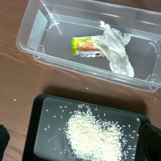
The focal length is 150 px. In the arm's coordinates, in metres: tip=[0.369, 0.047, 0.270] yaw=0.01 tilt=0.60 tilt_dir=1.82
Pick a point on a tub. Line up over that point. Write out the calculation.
Tub: at (39, 26)
Where the gripper would land: (88, 107)
Gap right in the picture ~ -0.121 m
Gap up in the picture ~ 0.201 m
Picture right, in the arm's axes = (cos(yaw), sin(yaw)) = (cos(0.01), sin(0.01)) = (1.000, 0.010)
Picture up, in the arm's axes = (-sin(yaw), cos(yaw)) = (-0.010, 1.000)
Move = gap right * picture right + gap up * picture up = -0.121 * (1.000, 0.010) + 0.201 * (-0.010, 1.000) = (-0.123, 0.200) m
Goal = tip + move = (0.369, 0.047) + (-0.123, 0.200) = (0.246, 0.247) m
Distance to move = sqrt((-0.123)**2 + 0.200**2) = 0.235 m
Lined up before the move (within 0.02 m)? 0.235 >= 0.02, so no
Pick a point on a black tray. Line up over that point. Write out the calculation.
Black tray: at (39, 129)
Where the gripper would land: (88, 107)
Gap right in the picture ~ -0.129 m
Gap up in the picture ~ -0.062 m
Picture right, in the arm's axes = (cos(yaw), sin(yaw)) = (cos(0.01), sin(0.01)) = (1.000, 0.010)
Picture up, in the arm's axes = (-sin(yaw), cos(yaw)) = (-0.010, 1.000)
Move = gap right * picture right + gap up * picture up = -0.129 * (1.000, 0.010) + (-0.062) * (-0.010, 1.000) = (-0.128, -0.063) m
Goal = tip + move = (0.369, 0.047) + (-0.128, -0.063) = (0.241, -0.016) m
Distance to move = sqrt((-0.128)**2 + (-0.063)**2) = 0.143 m
Lined up before the move (within 0.02 m)? 0.143 >= 0.02, so no
